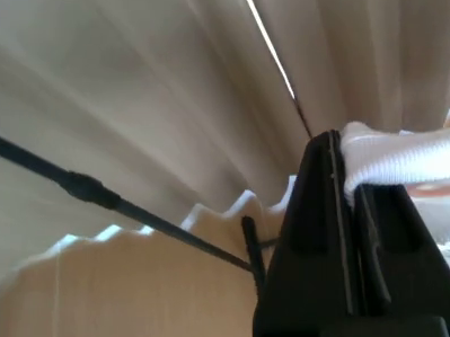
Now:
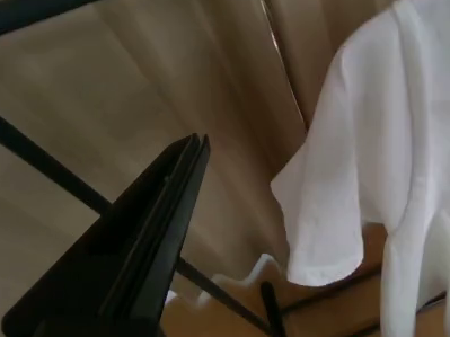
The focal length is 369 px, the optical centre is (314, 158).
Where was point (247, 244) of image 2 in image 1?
[227, 180]
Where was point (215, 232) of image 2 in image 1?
[189, 166]
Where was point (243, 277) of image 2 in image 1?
[223, 211]
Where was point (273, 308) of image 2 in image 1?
[253, 240]
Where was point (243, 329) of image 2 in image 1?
[223, 261]
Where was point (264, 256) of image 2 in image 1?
[247, 192]
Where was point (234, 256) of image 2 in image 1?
[212, 190]
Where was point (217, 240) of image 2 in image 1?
[191, 174]
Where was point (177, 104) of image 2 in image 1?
[120, 23]
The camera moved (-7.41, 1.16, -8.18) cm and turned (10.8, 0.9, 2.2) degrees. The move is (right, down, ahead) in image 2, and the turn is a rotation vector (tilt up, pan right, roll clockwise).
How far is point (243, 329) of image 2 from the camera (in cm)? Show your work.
In image 1: (223, 261)
Lens distortion: small
Corrected for the turn = (223, 261) rotated by (-10.8, -0.9, -2.2) degrees = (215, 346)
Parallax in x = 215 − 243 = -28 px
Pixels from centre = 215 − 314 = -99 px
Depth = (focal length × move right − pixels from centre × move ahead) ÷ parallax = (369 × (-7.41) − (-99) × (-8.18)) ÷ (-28) = (-2734.29 − 809.82) ÷ (-28) = -3544.11 ÷ (-28) = 126.6 cm
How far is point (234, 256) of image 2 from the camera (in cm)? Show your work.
In image 1: (212, 190)
Lens distortion: small
Corrected for the turn = (212, 190) rotated by (-10.8, -0.9, -2.2) degrees = (205, 267)
Parallax in x = 205 − 234 = -29 px
Pixels from centre = 205 − 314 = -109 px
Depth = (focal length × move right − pixels from centre × move ahead) ÷ parallax = (369 × (-7.41) − (-109) × (-8.18)) ÷ (-29) = (-2734.29 − 891.62) ÷ (-29) = -3625.91 ÷ (-29) = 125.0 cm
